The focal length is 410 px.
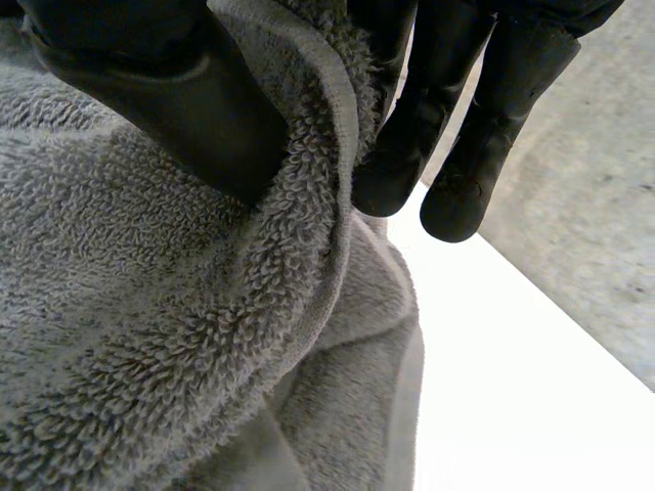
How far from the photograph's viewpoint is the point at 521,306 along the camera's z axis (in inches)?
17.62

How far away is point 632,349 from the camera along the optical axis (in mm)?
476

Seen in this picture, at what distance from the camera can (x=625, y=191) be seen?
464 millimetres

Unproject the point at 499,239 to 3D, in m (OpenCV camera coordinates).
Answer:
(0.243, -0.003, 0.556)

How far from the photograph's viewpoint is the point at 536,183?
51.9 cm

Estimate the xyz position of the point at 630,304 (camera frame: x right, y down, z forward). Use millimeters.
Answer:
(363, 74, 472)

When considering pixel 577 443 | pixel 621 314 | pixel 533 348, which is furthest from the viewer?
pixel 621 314

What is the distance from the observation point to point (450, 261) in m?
0.434

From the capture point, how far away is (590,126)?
477mm

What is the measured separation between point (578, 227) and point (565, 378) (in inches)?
8.31

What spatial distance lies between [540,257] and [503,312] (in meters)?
0.167

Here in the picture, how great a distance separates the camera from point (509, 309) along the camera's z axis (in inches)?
16.59

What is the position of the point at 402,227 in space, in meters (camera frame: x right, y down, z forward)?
(0.085, -0.016, 0.436)

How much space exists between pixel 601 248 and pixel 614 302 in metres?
0.067

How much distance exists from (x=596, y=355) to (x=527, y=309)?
100 millimetres

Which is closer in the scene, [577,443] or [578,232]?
[577,443]

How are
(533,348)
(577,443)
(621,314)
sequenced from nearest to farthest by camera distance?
(577,443) < (533,348) < (621,314)

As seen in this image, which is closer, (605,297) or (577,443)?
(577,443)

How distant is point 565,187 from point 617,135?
0.254 ft

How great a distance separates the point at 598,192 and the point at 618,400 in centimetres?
23.5

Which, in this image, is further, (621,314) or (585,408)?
(621,314)

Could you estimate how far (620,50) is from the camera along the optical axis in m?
0.452

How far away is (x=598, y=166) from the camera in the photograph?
477 mm
